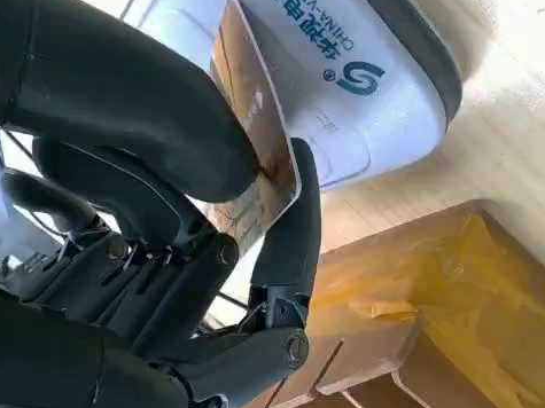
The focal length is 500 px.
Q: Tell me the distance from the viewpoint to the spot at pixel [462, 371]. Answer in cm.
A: Around 15.6 cm
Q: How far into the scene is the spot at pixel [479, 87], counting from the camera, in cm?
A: Around 14.4 cm
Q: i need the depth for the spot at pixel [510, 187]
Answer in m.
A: Around 0.167 m
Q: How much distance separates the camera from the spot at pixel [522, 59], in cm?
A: Around 13.2 cm
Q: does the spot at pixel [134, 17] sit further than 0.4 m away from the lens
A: Nope
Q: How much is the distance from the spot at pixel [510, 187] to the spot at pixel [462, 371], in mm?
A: Around 63 mm
